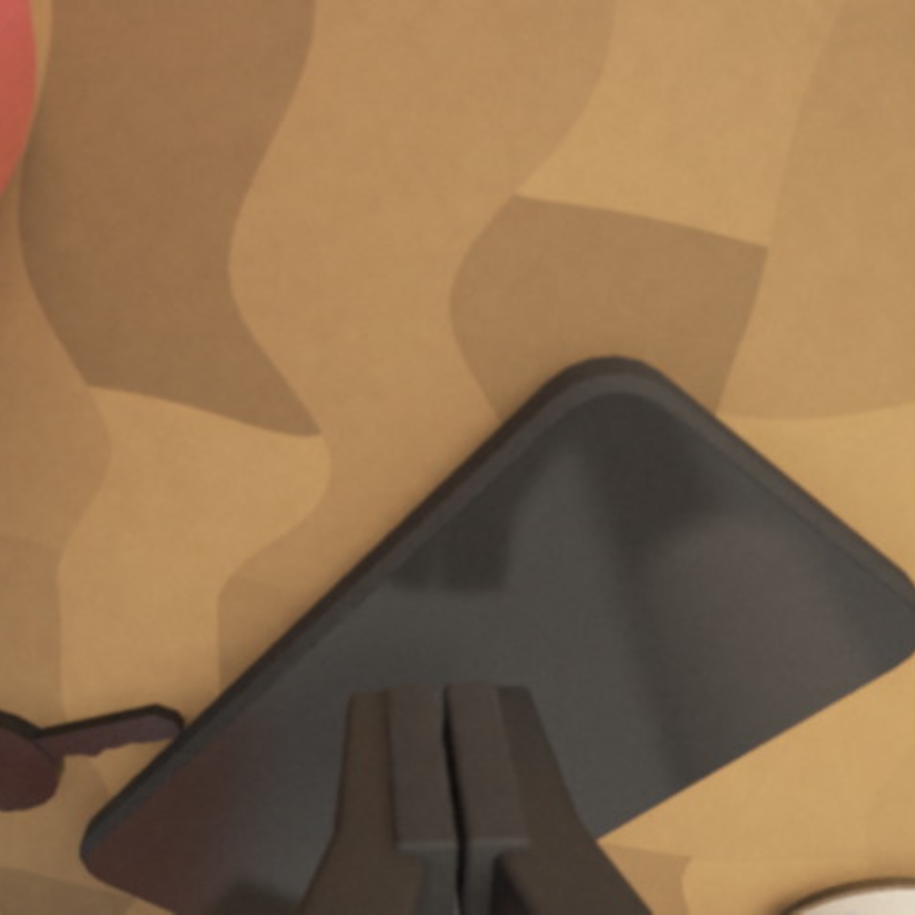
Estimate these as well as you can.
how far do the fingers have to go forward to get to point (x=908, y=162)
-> 17 mm
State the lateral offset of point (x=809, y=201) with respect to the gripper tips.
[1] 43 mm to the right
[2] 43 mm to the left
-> [1]
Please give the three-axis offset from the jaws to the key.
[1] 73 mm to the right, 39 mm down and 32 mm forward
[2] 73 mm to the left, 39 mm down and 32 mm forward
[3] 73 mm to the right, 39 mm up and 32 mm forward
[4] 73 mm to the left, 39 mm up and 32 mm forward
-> [2]
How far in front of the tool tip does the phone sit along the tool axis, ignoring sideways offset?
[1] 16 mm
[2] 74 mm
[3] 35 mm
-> [1]
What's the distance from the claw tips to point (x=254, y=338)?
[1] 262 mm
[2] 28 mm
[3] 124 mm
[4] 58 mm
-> [4]
